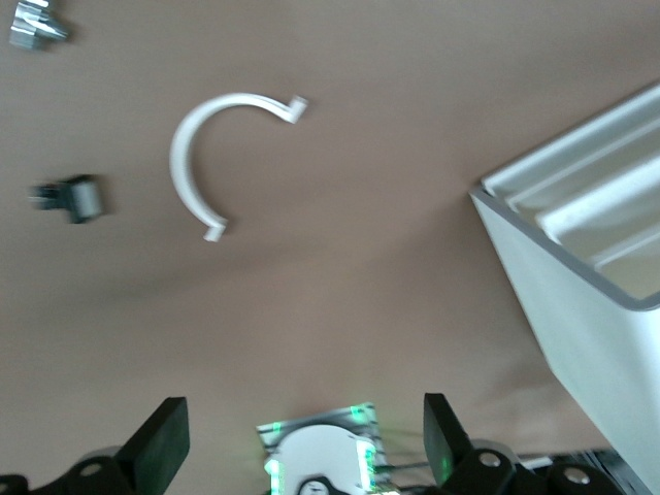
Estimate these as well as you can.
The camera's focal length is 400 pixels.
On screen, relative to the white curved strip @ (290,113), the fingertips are lower.
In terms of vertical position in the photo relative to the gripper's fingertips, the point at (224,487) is further down.
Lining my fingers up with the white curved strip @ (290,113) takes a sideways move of 3.7 cm to the left.
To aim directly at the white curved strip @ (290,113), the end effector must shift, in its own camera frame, up.
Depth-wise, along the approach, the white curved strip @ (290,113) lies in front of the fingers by 28.5 cm.
